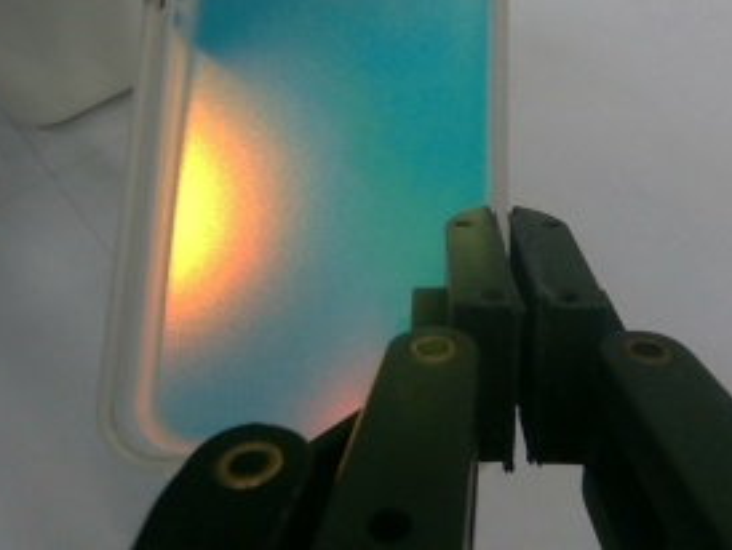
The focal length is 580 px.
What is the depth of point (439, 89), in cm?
11.3
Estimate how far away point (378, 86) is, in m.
0.11
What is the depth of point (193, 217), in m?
0.11
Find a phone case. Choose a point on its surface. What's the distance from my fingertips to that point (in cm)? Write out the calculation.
Where the fingertips would meet: pixel (493, 263), depth ≈ 11.2 cm
Phone case: pixel (316, 134), depth ≈ 11.0 cm
Ahead = object depth − fingertip depth = 11.0 − 11.2 = -0.2 cm
Right of the fingertips ≈ -3.4 cm
Down from the fingertips ≈ -2.4 cm
Straight-line distance = √(ahead² + right² + down²) = √((-0.2)² + (-3.4)² + (-2.4)²) = 4.2 cm
